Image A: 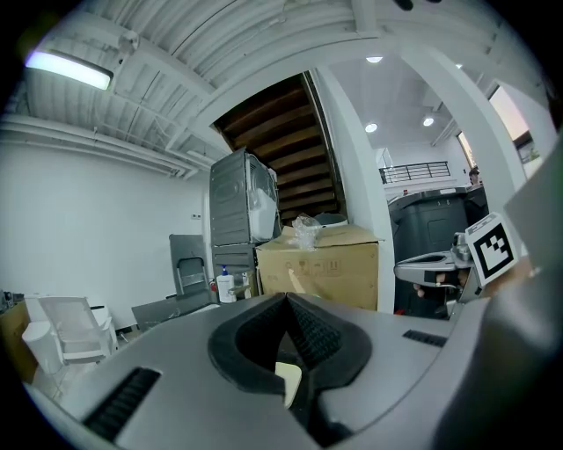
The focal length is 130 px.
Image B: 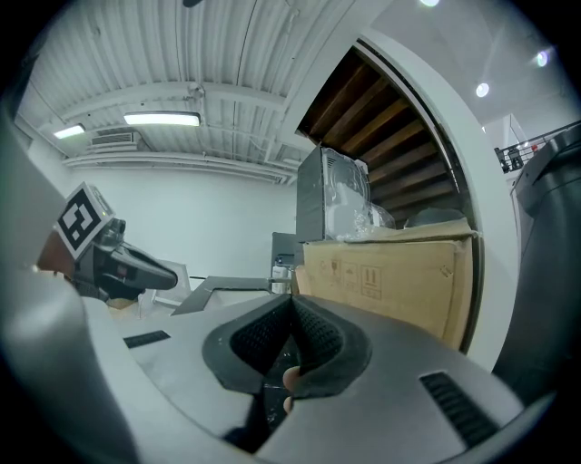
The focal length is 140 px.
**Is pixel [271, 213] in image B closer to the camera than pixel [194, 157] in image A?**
No.

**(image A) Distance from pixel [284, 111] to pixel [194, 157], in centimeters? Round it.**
Around 153 centimetres.

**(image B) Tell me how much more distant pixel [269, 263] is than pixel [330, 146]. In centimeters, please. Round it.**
Around 154 centimetres.

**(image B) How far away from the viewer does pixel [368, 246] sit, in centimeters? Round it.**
Around 26 centimetres.

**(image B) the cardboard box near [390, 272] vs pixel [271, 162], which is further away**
Pixel [271, 162].

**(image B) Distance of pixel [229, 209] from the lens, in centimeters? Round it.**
Around 247 centimetres.

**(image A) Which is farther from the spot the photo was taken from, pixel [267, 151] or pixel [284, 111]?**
Pixel [267, 151].

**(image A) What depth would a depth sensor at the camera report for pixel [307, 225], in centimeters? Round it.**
Around 69 centimetres.

